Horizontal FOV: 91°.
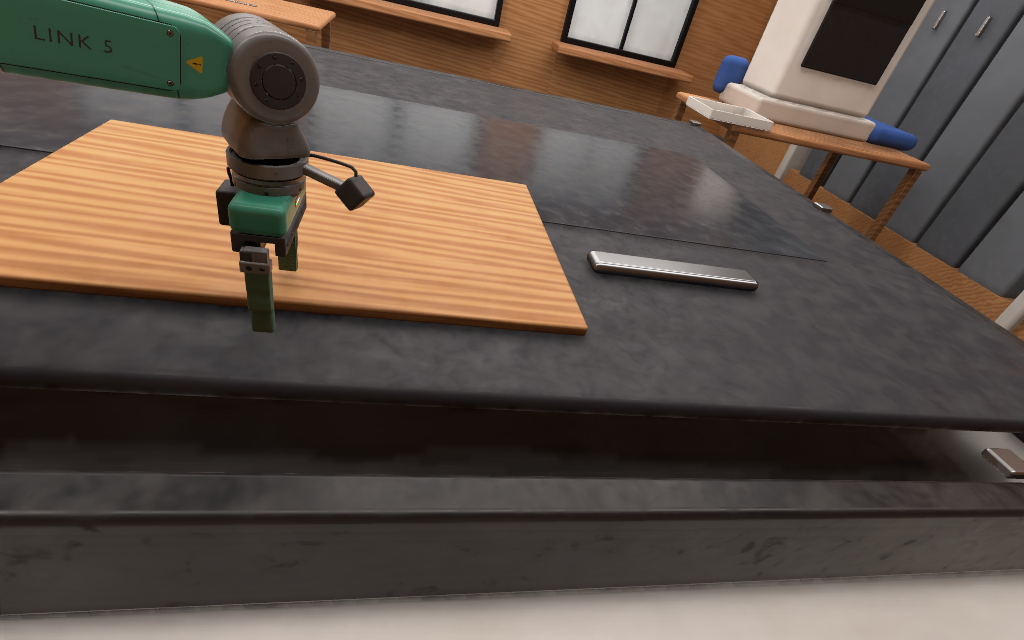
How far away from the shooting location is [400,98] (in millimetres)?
1470

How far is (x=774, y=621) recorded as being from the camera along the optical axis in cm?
59.5

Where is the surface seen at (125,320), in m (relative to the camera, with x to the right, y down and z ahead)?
(-0.401, 0.001, 0.522)

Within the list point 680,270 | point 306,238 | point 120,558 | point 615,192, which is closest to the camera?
point 120,558

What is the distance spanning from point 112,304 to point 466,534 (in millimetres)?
446

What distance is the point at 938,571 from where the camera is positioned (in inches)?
27.21

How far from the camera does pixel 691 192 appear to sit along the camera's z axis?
1314mm

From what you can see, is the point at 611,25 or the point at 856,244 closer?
the point at 856,244

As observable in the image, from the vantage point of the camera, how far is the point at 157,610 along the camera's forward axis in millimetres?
472

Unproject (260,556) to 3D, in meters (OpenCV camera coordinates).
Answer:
(-0.221, 0.207, 0.441)

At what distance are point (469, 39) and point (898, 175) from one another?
167.90 inches

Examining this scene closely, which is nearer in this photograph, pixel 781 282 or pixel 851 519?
pixel 851 519

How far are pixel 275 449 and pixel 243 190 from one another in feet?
1.111

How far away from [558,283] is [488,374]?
0.230 meters

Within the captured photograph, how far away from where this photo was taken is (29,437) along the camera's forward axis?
1.909 ft

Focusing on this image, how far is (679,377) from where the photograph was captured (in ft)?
2.131

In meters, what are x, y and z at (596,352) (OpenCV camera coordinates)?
(0.110, 0.042, 0.655)

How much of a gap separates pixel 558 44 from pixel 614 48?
75.9 centimetres

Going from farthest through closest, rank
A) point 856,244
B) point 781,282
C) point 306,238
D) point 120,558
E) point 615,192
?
point 856,244
point 615,192
point 781,282
point 306,238
point 120,558

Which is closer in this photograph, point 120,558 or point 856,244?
point 120,558

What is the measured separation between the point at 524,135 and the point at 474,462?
40.22 inches

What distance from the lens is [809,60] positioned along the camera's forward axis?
3149mm

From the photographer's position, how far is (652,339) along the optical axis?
27.91 inches
